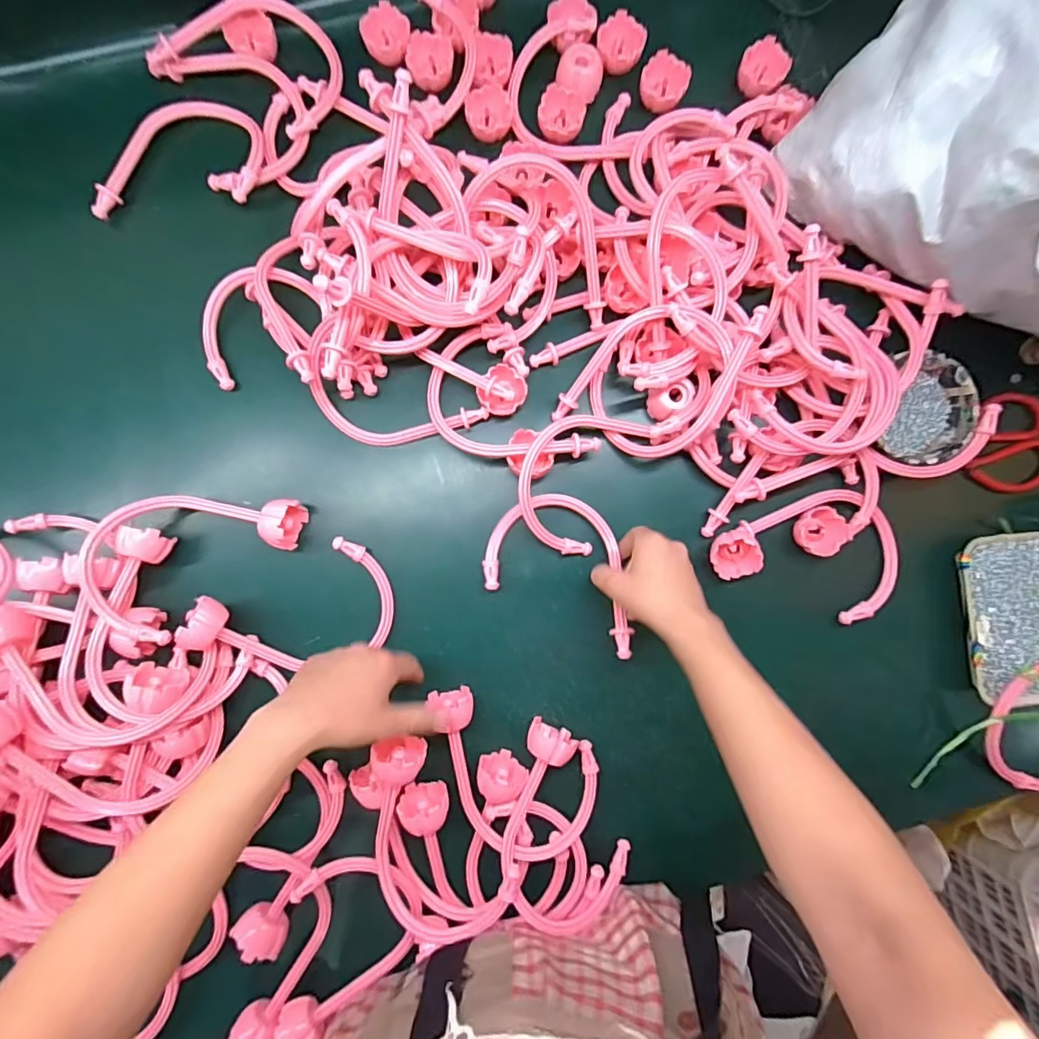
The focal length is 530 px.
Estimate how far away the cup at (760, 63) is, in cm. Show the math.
Opposite edges: (737, 87), (786, 50)
Physical size ≈ 6.7 cm
Size in pixels = sqrt((786 - 737)^2 + (87 - 50)^2) = 61 px
Distance from the camera = focal length * physical size / size in pixels = 530 * 6.7 / 61 = 58.2 cm
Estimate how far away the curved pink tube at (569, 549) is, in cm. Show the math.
Opposite edges: (484, 554), (633, 632)
Physical size ≈ 16.9 cm
Size in pixels = sqrt((633 - 484)^2 + (632 - 554)^2) = 168 px
Distance from the camera = focal length * physical size / size in pixels = 530 * 16.9 / 168 = 53.3 cm
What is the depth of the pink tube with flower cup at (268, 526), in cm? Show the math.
Opposite edges: (102, 620), (300, 503)
Physical size ≈ 22.8 cm
Size in pixels = sqrt((300 - 102)^2 + (620 - 503)^2) = 230 px
Distance from the camera = focal length * physical size / size in pixels = 530 * 22.8 / 230 = 52.5 cm
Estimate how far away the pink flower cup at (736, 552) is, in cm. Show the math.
Opposite edges: (712, 569), (760, 546)
Physical size ≈ 5.5 cm
Size in pixels = sqrt((760 - 712)^2 + (569 - 546)^2) = 53 px
Distance from the camera = focal length * physical size / size in pixels = 530 * 5.5 / 53 = 55.0 cm
